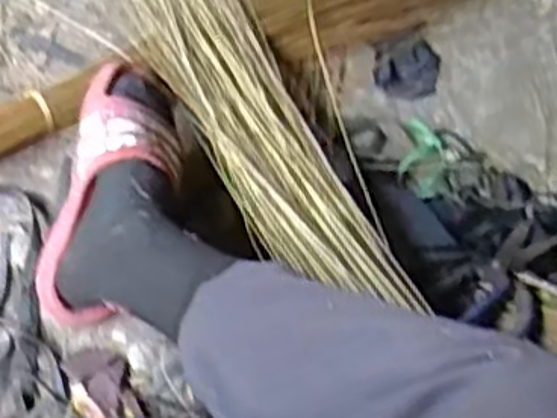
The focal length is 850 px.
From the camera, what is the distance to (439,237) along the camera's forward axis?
86.1cm

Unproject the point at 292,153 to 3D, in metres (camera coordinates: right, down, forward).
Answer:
(0.012, -0.053, 0.851)

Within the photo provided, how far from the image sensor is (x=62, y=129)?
2.841ft

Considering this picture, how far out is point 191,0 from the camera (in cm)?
95.1

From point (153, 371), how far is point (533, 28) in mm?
601

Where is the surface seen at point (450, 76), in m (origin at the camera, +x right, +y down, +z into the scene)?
(0.185, -0.146, 1.002)

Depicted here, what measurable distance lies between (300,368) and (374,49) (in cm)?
50.0

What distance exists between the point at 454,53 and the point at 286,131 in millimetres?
261

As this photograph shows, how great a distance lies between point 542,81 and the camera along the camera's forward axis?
1.020 m

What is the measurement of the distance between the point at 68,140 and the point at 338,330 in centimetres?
41.1

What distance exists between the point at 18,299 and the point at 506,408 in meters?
0.478

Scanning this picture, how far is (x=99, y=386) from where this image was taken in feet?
2.519

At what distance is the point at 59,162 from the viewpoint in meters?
0.867

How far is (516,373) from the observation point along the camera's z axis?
1.643ft

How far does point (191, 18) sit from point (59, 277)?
33.6 centimetres

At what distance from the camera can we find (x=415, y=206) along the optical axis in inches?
34.92

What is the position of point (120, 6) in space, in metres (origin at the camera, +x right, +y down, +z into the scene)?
(-0.177, -0.225, 0.949)

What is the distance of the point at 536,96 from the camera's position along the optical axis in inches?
39.71
